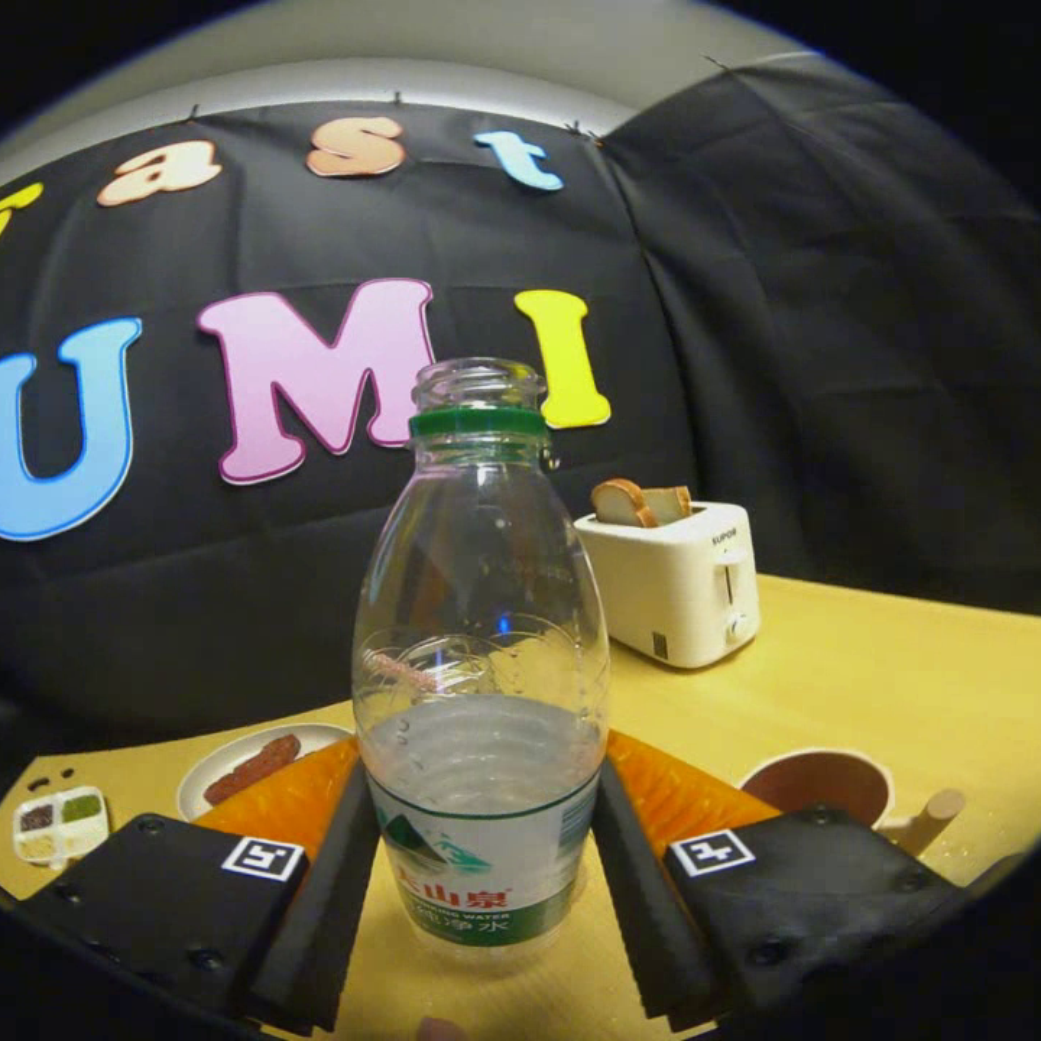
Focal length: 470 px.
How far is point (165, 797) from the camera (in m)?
0.310
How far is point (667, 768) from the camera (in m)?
0.106
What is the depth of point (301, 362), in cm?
54.9
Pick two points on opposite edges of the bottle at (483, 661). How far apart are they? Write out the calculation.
Real span ≈ 5.7 cm
Endpoints: (353, 661), (607, 661)
Span in the image = 607 - 353 = 254 px
